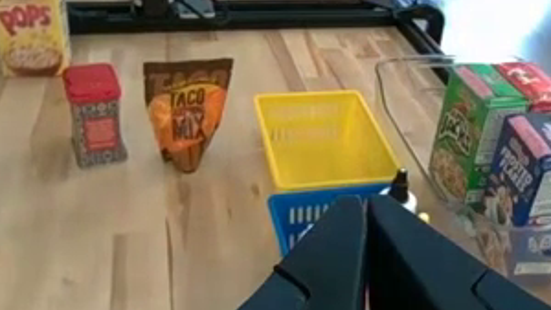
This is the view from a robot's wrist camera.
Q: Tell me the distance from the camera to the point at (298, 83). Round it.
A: Around 75 cm
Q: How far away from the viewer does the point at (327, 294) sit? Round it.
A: Around 7 cm
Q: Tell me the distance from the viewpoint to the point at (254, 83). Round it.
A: Around 75 cm
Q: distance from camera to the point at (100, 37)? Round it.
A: Around 83 cm
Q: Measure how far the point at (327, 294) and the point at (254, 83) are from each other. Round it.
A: Around 68 cm
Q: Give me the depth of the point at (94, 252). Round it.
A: Around 50 cm
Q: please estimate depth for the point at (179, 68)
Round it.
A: Around 54 cm
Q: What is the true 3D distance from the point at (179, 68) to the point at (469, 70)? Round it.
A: Around 26 cm
